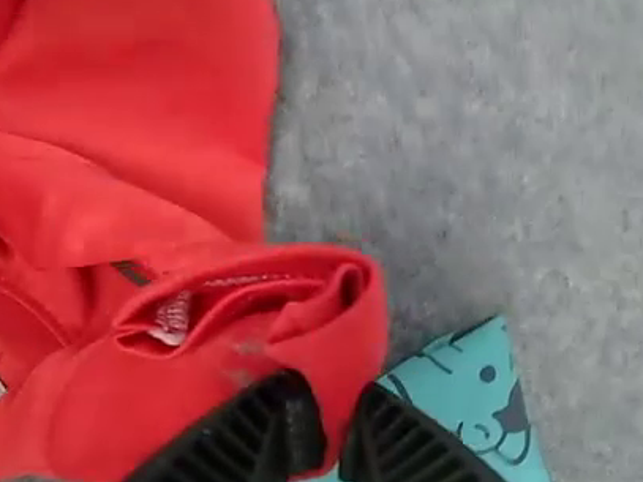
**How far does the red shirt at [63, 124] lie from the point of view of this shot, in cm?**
24.1 cm

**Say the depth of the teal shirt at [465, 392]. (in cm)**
34.4 cm

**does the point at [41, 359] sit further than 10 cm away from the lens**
yep

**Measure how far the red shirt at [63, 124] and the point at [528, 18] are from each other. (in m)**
0.246 m

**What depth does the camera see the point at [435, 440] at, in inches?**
4.3 in

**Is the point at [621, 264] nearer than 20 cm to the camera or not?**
nope

